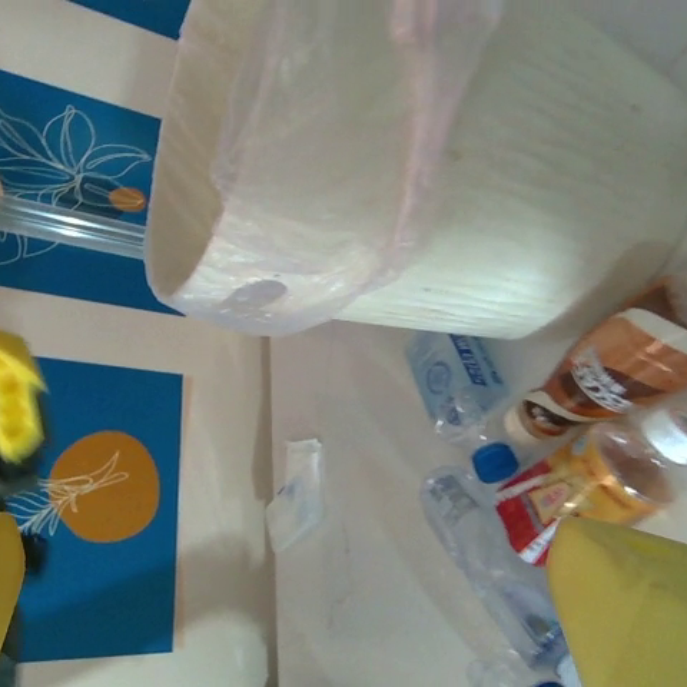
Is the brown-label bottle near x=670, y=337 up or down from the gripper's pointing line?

Down.

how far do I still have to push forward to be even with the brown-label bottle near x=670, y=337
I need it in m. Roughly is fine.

Approx. 0.20 metres.

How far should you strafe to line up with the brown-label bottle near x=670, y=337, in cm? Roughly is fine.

Right by 20 centimetres.

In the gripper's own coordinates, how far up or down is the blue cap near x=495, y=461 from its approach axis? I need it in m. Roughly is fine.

Down by 0.20 metres.

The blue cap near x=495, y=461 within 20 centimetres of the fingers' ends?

Nope.

